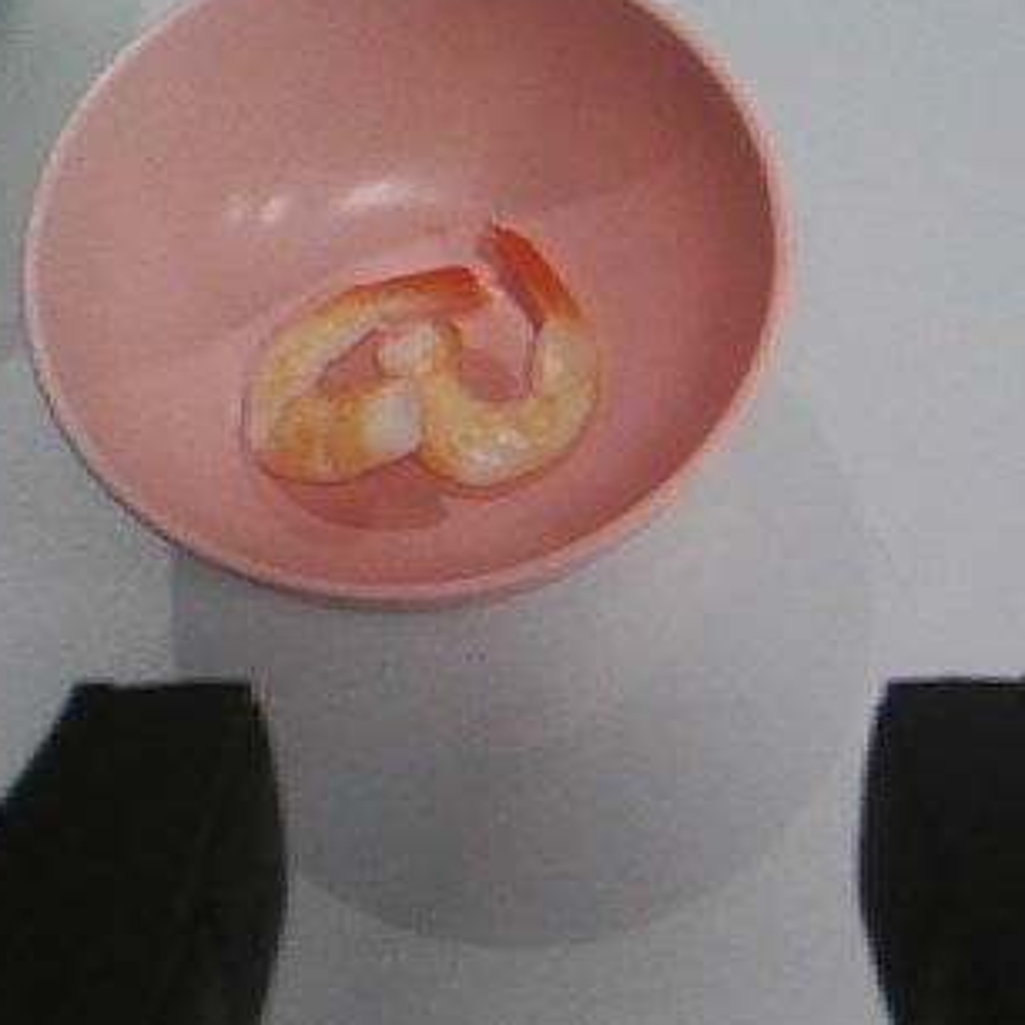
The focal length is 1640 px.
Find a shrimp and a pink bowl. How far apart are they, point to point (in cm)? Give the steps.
Shrimp: pixel (316, 433), depth ≈ 31.9 cm
Pink bowl: pixel (323, 128), depth ≈ 33.8 cm
Difference in the image plane ≈ 6.2 cm
Depth difference = 33.8 − 31.9 = 1.9 cm
Total distance = √(difference in the image plane² + depth difference²) = √(6.2² + 1.9²) = 6.5 cm
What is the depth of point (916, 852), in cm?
9.6
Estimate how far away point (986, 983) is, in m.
0.08
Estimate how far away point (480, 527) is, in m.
0.32
